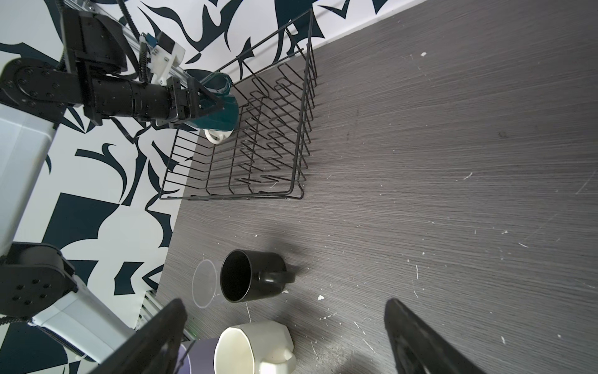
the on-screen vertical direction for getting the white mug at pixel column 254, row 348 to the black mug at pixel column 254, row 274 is up
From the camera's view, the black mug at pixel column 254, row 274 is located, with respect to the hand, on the left.
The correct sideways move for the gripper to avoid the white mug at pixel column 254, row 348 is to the right.
